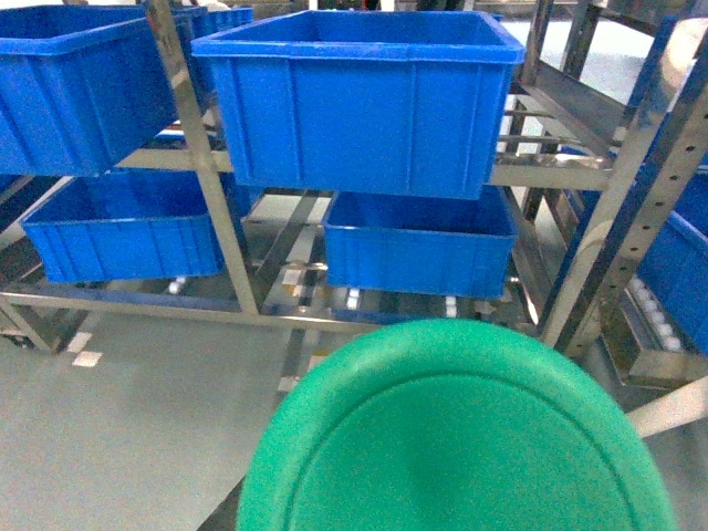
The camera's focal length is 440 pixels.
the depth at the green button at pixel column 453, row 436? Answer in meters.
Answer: 0.10
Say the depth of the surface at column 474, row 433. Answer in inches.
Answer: 4
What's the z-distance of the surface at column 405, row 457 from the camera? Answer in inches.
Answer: 4
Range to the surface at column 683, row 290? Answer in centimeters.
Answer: 87
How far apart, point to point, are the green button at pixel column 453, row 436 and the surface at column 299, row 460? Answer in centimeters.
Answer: 3
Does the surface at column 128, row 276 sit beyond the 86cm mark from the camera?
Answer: Yes
